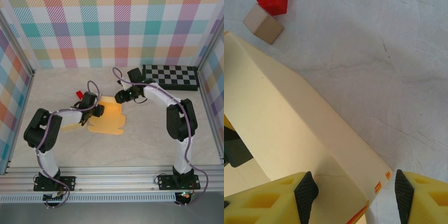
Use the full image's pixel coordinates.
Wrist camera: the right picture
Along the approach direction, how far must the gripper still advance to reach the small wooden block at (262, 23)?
The small wooden block at (262, 23): 7.0 in.
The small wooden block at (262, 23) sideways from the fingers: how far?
4.3 in left, more or less.
